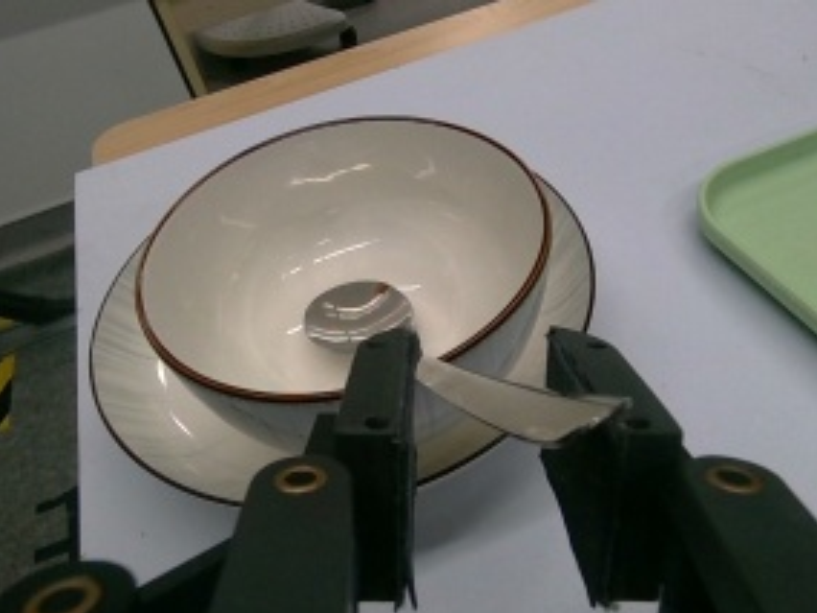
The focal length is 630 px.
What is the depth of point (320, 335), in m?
0.209
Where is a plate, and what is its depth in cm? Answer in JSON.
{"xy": [168, 430], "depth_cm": 20.0}
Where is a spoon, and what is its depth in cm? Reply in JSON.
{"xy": [361, 309], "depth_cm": 21.2}
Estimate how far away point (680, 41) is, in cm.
35.8
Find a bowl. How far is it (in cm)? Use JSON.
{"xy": [392, 200], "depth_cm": 21.3}
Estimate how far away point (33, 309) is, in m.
1.133
